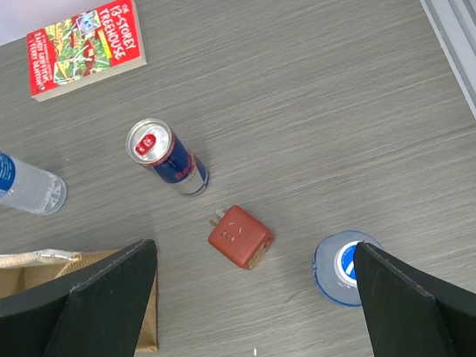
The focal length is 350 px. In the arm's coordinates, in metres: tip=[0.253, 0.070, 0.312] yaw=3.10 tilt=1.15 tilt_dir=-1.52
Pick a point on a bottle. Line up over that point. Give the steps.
Bottle: pixel (9, 182)
Spot straight below the gripper: (305, 285)
Error right in the image ≈ -0.353 m
Error up in the image ≈ 0.119 m
Image right, in the arm's axes = (cos(yaw), sin(yaw)) = (cos(3.10), sin(3.10)) = (-0.999, 0.042)
Image up, in the arm's axes = (-sin(yaw), cos(yaw)) = (-0.042, -0.999)
Move = error right × image right + error up × image up = -0.353 × (-0.999, 0.042) + 0.119 × (-0.042, -0.999) = (0.348, -0.134) m
Goal = tip + move = (0.253, 0.070) + (0.348, -0.134) = (0.601, -0.064) m
Distance to move = √(0.348² + (-0.134)²) = 0.373 m
Lined up to begin with (within 0.02 m)? 0.373 ≥ 0.02, so no
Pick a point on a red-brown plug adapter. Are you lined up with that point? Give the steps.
Red-brown plug adapter: pixel (239, 236)
Spot straight below the gripper: (305, 285)
Error right in the image ≈ -0.070 m
Error up in the image ≈ 0.052 m
Image right, in the arm's axes = (cos(yaw), sin(yaw)) = (cos(3.10), sin(3.10)) = (-0.999, 0.042)
Image up, in the arm's axes = (-sin(yaw), cos(yaw)) = (-0.042, -0.999)
Move = error right × image right + error up × image up = -0.070 × (-0.999, 0.042) + 0.052 × (-0.042, -0.999) = (0.068, -0.055) m
Goal = tip + move = (0.253, 0.070) + (0.068, -0.055) = (0.321, 0.015) m
Distance to move = √(0.068² + (-0.055)²) = 0.087 m
Lined up (within 0.02 m)? 0.087 ≥ 0.02, so no
